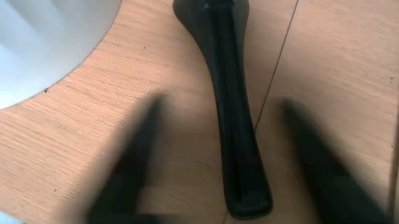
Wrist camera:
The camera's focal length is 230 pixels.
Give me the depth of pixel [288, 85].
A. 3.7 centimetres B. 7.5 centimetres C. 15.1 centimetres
C. 15.1 centimetres
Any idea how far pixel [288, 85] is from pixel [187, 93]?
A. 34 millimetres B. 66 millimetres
B. 66 millimetres
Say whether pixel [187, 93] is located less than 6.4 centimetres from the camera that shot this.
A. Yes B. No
B. No
